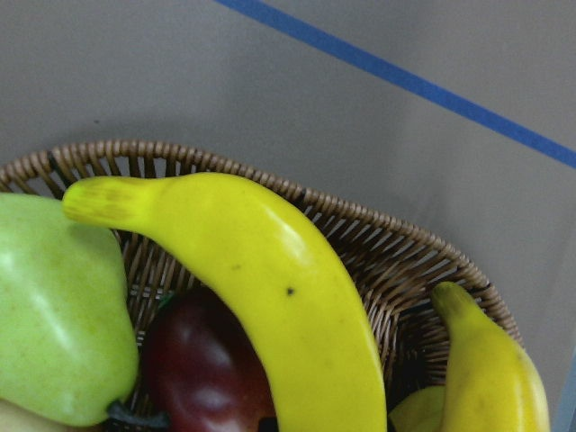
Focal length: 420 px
depth from camera for the spot at x=507, y=374
Report lengths in inches. Roughly is fine. 6
depth from camera for the spot at x=265, y=156
Report lengths in inches. Roughly is fine. 9
depth from camera for the spot at x=422, y=176
Report lengths in inches. Roughly is fine. 10
depth from camera for the spot at x=405, y=67
Report lengths in inches. Roughly is fine. 9
depth from camera for the spot at x=194, y=138
Report lengths in inches. Roughly is fine. 8
depth from camera for the spot at x=184, y=352
Report lengths in inches. Roughly is fine. 6
Find the depth of the spot at x=476, y=408. Report lengths in inches. Roughly is fine. 6
